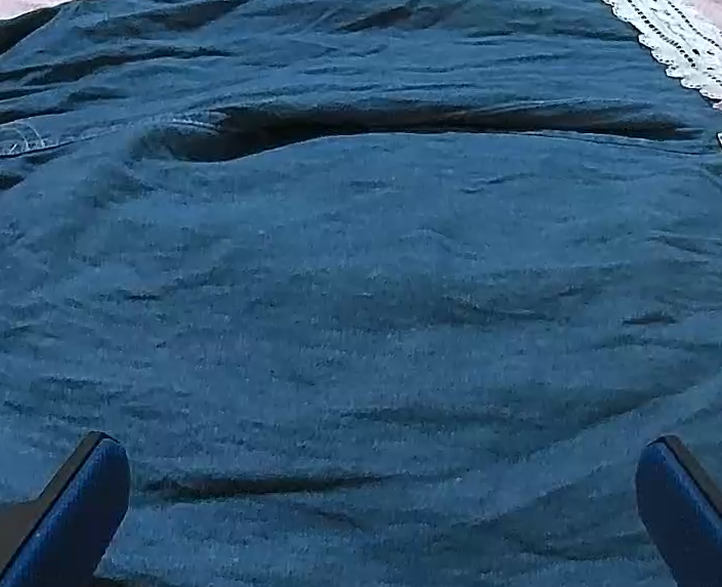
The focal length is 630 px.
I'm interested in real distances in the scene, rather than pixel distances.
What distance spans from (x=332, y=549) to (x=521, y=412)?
0.063 meters

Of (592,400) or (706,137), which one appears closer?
(592,400)

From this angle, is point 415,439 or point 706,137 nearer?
point 415,439

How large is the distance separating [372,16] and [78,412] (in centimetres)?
27.4

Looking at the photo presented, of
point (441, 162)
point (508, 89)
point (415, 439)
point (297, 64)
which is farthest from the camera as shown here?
point (297, 64)

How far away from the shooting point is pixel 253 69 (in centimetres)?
30.8

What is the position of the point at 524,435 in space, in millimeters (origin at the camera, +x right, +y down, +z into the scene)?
(44, 39, 164)

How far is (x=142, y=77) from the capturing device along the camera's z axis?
0.299 meters

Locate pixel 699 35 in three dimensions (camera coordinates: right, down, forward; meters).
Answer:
(0.218, -0.165, 0.338)

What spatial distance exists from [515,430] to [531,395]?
1.1cm

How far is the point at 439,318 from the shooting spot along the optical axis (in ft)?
0.603

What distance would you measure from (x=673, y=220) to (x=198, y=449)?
0.179 metres

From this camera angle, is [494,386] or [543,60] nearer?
[494,386]

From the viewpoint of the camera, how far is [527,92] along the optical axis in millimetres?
264

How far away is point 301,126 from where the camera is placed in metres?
0.256

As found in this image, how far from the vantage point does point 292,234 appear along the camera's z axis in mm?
208

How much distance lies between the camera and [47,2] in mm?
418

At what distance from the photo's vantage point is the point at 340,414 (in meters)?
0.170

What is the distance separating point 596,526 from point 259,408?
9.8 centimetres

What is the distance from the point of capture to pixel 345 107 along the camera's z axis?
0.254 metres

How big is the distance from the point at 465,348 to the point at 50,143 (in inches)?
8.18

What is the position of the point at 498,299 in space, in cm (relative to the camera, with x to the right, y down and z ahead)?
(4.1, 0.2, 18.7)

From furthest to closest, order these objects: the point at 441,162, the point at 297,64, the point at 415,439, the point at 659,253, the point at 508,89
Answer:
1. the point at 297,64
2. the point at 508,89
3. the point at 441,162
4. the point at 659,253
5. the point at 415,439
